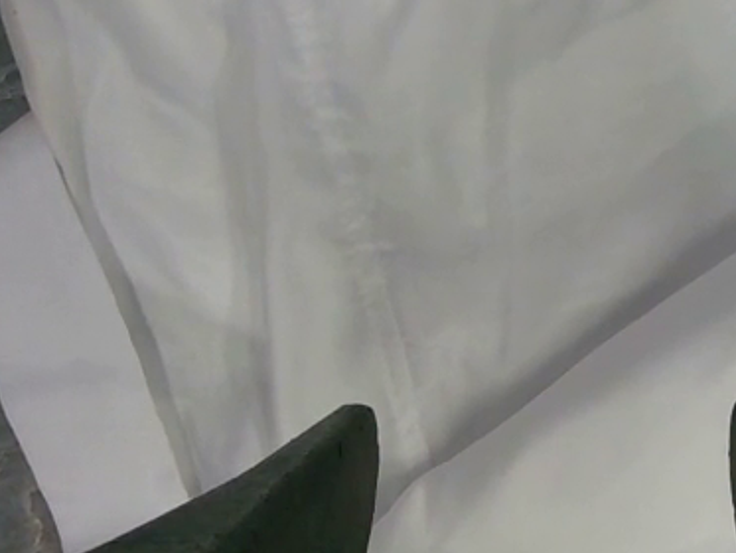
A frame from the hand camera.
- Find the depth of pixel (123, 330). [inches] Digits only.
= 11.2
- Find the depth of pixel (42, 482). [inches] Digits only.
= 11.5
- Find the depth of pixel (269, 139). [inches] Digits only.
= 10.8
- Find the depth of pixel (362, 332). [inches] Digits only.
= 11.2
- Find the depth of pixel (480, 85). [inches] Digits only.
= 10.6
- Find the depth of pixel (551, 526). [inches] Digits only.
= 11.0
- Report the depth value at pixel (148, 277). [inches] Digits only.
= 11.1
